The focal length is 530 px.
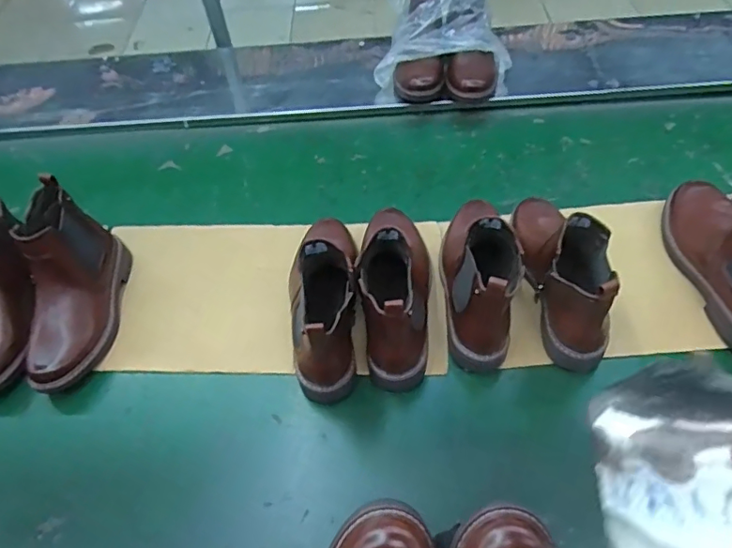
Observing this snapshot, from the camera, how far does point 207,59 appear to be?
1185 mm

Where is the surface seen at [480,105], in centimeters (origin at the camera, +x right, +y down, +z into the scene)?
(21.0, -30.7, 96.6)

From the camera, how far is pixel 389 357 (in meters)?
0.614

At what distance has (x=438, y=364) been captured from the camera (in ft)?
2.197

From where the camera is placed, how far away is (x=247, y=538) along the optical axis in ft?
1.915

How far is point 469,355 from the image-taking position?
63.7 centimetres

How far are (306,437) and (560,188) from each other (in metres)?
0.545

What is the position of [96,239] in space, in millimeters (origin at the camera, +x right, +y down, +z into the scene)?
(-378, -48, 743)

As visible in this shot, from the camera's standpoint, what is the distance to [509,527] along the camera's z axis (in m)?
0.384

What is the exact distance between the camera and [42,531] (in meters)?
0.586

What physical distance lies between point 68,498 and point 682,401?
64.1cm

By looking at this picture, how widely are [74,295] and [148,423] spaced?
7.48 inches

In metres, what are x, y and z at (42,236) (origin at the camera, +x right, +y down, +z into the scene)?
(-0.401, -0.046, 0.658)

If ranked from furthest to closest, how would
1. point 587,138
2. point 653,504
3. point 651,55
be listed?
1. point 651,55
2. point 587,138
3. point 653,504

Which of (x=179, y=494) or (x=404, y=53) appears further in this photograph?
(x=404, y=53)

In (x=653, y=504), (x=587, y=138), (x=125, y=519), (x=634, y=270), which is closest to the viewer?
(x=653, y=504)

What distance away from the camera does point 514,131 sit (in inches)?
36.81

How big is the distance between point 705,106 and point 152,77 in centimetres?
107.7

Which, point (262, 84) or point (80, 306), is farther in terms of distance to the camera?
point (262, 84)

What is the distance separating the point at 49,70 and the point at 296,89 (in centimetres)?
63.6

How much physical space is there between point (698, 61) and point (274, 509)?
41.87 inches

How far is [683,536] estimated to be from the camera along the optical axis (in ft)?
0.648

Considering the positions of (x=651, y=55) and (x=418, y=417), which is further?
(x=651, y=55)
